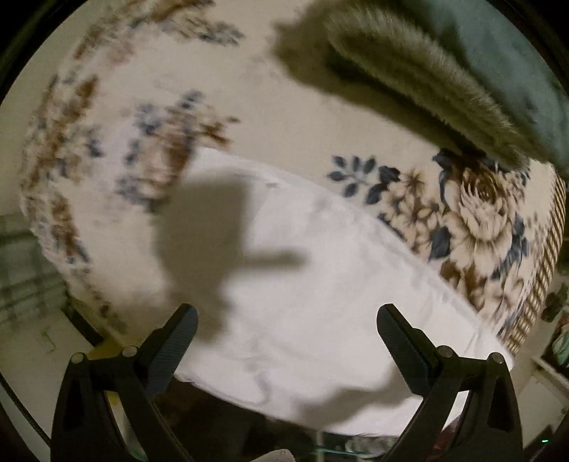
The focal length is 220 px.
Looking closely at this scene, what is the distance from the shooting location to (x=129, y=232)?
239 millimetres

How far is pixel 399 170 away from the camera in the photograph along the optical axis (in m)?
0.197

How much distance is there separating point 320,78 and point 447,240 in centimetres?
23.0

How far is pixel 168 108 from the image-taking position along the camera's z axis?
0.207 m

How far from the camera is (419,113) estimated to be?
0.601 ft

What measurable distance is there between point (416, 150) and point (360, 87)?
0.093m

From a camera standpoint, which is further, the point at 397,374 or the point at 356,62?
the point at 397,374

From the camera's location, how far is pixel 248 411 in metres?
0.285

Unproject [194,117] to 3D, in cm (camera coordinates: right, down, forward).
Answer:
(-10.6, -14.4, 20.7)

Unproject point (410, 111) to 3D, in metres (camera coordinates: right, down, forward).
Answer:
(0.139, -0.146, 0.184)

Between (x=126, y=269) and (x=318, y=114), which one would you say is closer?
(x=318, y=114)

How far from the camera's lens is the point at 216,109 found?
20.4 centimetres

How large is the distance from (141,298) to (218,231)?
17.0 centimetres

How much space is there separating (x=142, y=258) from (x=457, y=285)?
0.405 metres

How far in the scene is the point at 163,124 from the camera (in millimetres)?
211

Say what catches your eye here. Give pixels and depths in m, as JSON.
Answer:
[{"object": "floral bedspread", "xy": [285, 117], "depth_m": 0.200}, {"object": "white pants", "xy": [320, 284], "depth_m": 0.223}]

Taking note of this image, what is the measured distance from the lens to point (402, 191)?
0.200m

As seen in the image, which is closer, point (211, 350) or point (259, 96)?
point (259, 96)
